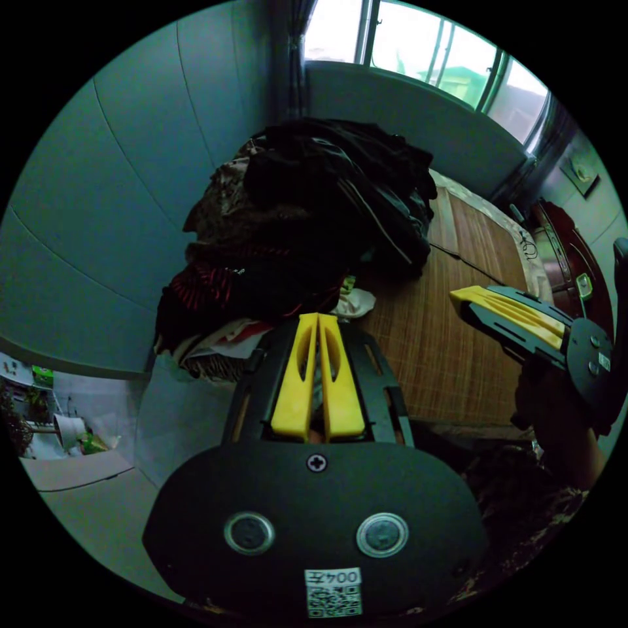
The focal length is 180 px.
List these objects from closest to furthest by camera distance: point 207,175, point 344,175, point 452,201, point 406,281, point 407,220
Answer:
point 344,175 → point 407,220 → point 406,281 → point 452,201 → point 207,175

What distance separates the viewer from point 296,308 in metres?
0.515

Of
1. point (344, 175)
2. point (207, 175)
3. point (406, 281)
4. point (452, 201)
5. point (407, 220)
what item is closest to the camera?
point (344, 175)

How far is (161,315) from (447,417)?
4.414 ft

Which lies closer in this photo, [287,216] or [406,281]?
[287,216]

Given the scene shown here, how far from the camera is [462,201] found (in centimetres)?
116.7

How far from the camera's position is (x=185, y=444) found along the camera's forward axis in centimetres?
114.1

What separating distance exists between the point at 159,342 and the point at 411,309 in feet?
3.934

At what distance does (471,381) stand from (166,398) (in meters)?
2.281

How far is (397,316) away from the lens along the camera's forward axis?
813 millimetres

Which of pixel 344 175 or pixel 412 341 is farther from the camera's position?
pixel 412 341

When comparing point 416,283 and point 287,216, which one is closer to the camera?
point 287,216

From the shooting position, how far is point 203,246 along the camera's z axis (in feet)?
2.168

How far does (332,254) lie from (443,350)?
27.56 inches

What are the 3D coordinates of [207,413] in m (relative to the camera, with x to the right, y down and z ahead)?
(-0.880, 0.774, 1.239)

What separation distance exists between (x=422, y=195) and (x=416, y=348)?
84.6 cm

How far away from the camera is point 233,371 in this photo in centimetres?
61.5

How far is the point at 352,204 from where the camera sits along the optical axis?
654 mm

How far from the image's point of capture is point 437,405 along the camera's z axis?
0.695m

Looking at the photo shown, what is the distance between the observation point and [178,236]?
4.163ft

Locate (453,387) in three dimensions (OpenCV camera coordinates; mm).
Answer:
(680, 336, 719)

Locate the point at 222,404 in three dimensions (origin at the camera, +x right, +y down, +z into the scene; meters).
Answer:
(-0.734, 0.673, 1.253)

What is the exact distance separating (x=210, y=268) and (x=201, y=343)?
253mm
